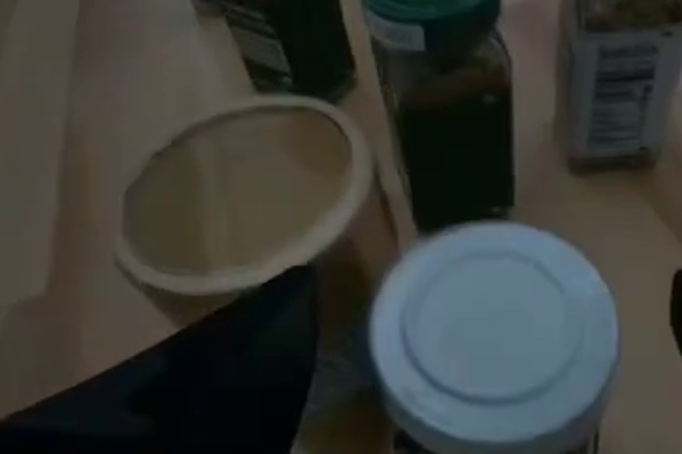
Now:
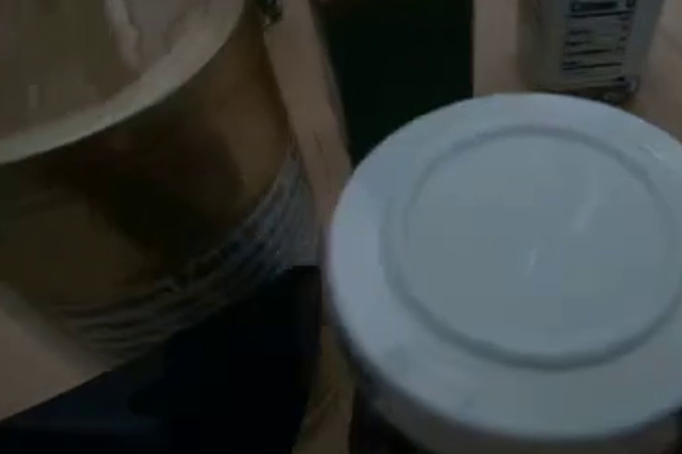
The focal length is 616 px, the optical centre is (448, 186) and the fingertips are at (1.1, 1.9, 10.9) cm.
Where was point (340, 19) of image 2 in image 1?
[408, 123]
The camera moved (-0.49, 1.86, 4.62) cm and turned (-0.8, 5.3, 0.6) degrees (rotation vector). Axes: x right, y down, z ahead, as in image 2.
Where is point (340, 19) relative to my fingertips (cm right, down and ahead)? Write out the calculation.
Same point in image 1: (408, 123)
Lens distortion: small
Without the rotation = (408, 123) rotated by (0.8, -5.3, -0.6) degrees = (349, 114)
Disparity in y = 114 - 19 = 95 px
Pixels from centre = 114 - 186 = -72 px
Depth = (focal length * move down - pixels from centre * move ahead) / disparity = (616 * 1.86 - (-72) * 4.62) / 95 = (1145.76 - (-332.64)) / 95 = 1478.4 / 95 = 15.6 cm
Right of the camera = (x - centre x) * depth / focal length = (340 - 448) * 15.6 / 616 = -2.7 cm
Down from the camera = (y - centre y) * depth / focal length = (19 - 186) * 15.6 / 616 = -4.2 cm
Offset = (right, down, depth) - fingertips = (-2.7, -4.2, 15.6) - (1.1, 1.9, 10.9) = (-3.8, -6.1, 4.7) cm
Would closing now pinch that exact spot? no
